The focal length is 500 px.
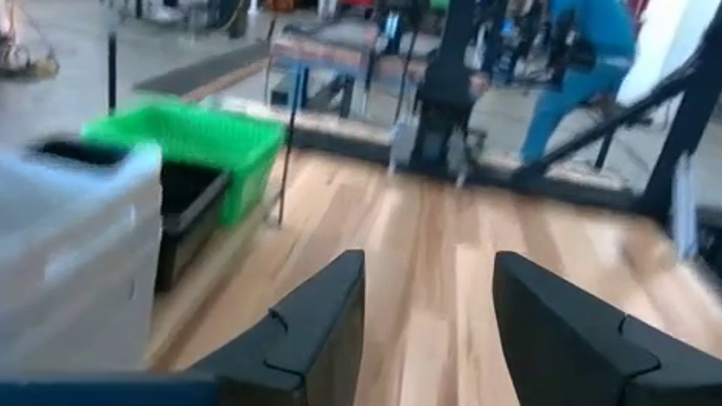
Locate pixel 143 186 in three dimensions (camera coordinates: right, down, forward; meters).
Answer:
(-0.108, -0.008, 0.257)

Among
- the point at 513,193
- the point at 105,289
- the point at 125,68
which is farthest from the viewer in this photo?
the point at 125,68

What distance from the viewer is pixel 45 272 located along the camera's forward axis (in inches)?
7.94

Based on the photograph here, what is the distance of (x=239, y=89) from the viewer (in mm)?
3522

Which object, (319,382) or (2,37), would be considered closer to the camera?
(319,382)

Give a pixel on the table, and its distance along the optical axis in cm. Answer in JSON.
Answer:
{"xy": [428, 277], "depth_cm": 52.1}

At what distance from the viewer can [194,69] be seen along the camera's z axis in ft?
12.51

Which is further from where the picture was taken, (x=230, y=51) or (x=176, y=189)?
(x=230, y=51)

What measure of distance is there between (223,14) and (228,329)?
4.39 meters

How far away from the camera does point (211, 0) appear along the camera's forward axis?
168.59 inches

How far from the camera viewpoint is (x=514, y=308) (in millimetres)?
90

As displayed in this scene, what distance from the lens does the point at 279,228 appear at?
56.9 centimetres

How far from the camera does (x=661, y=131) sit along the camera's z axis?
791 millimetres

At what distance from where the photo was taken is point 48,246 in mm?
200

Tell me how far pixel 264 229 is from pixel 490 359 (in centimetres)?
27.8

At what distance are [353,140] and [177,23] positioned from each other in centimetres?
432.7

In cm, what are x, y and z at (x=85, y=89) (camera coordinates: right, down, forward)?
(-182.7, -75.6, 340.0)

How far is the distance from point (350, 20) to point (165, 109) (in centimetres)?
196.6
